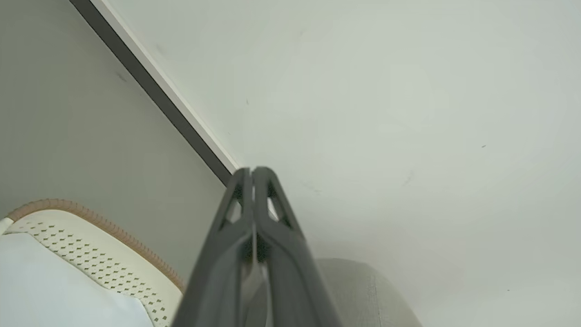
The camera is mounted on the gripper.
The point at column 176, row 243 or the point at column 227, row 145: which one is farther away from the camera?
point at column 227, row 145
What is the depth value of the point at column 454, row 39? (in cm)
64.2
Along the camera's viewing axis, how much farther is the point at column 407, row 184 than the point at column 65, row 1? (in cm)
24.0
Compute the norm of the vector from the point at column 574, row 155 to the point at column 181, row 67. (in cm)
85.8
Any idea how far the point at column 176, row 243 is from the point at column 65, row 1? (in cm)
55.0
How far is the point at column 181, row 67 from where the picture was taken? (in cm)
70.8
